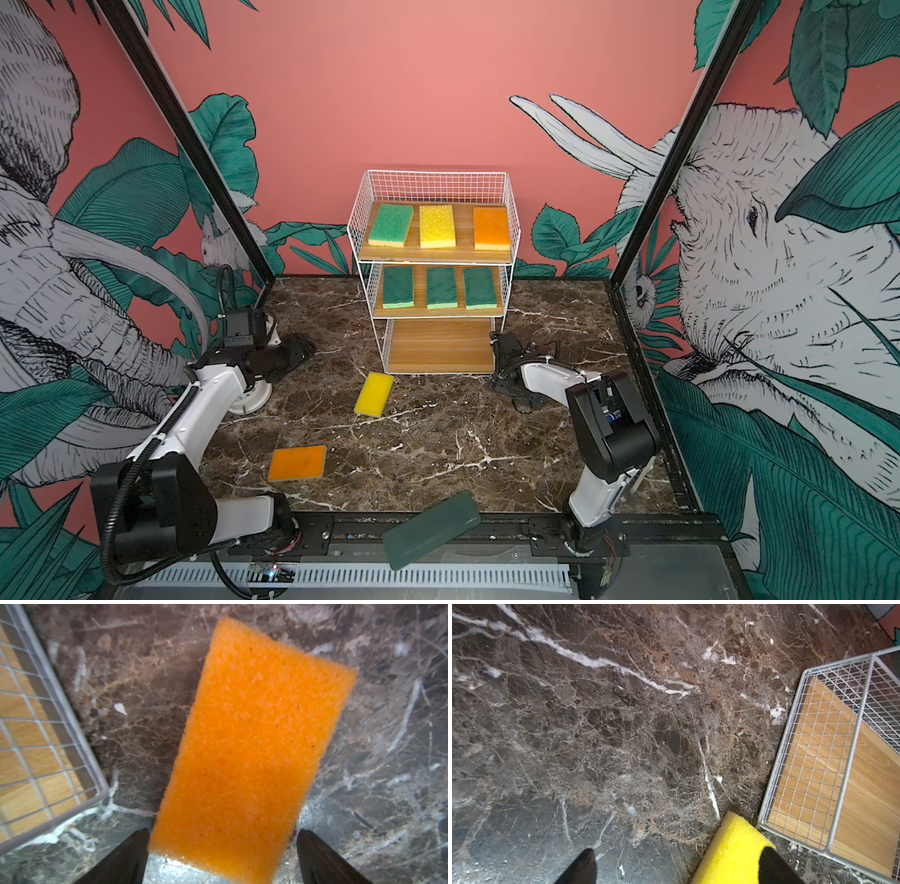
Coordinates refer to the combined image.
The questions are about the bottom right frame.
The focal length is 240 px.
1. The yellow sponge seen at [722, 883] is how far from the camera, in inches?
9.9 in
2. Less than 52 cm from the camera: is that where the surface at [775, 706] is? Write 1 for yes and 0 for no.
1
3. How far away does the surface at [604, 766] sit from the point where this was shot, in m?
0.215 m
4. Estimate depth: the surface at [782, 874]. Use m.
0.081 m
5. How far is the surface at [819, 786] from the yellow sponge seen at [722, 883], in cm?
17.6 cm
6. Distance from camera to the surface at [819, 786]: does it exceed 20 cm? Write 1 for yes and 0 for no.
1
